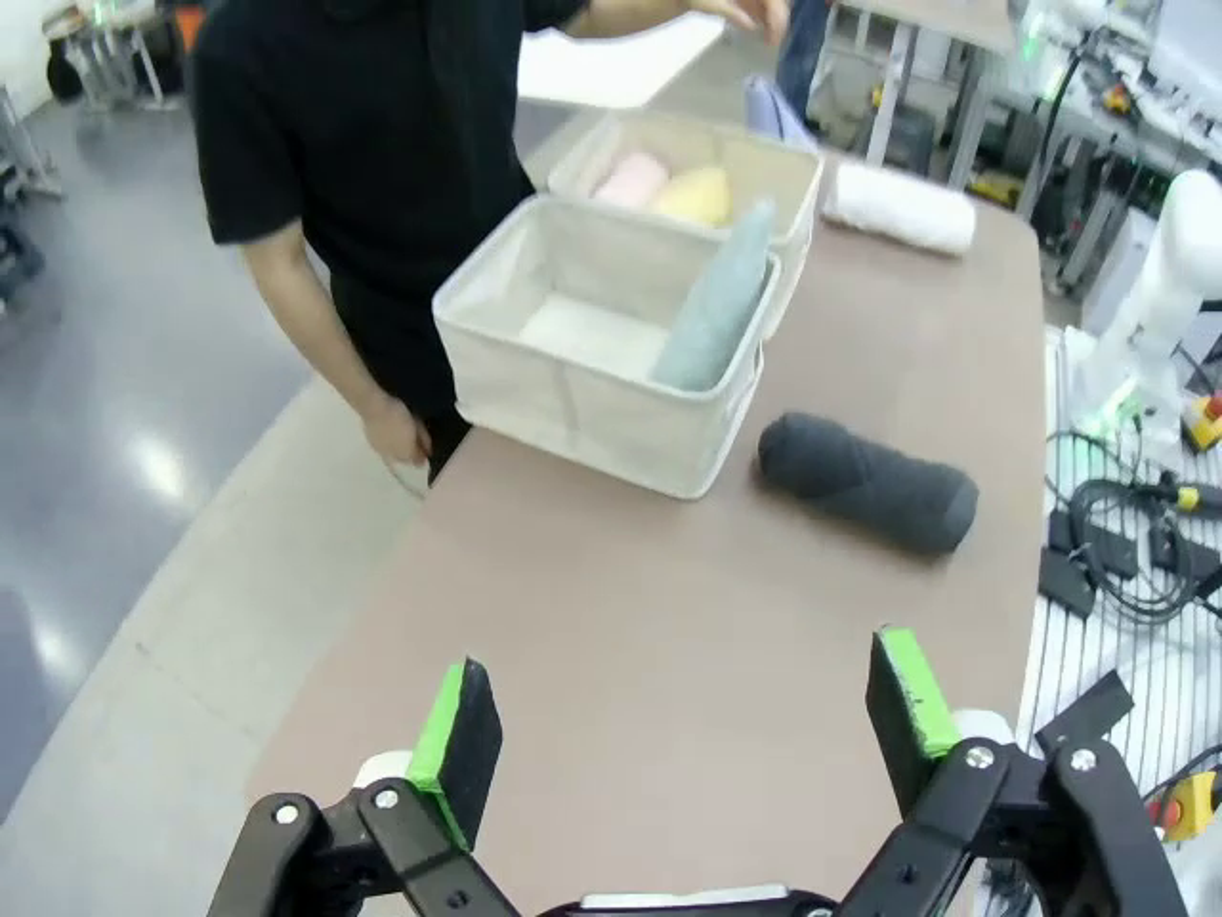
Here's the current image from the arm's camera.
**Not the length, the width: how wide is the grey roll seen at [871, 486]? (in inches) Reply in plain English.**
The span of the grey roll seen at [871, 486] from edge to edge is 3.1 in.

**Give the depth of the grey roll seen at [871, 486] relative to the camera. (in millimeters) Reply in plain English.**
The grey roll seen at [871, 486] lies at roughly 584 mm from the camera.

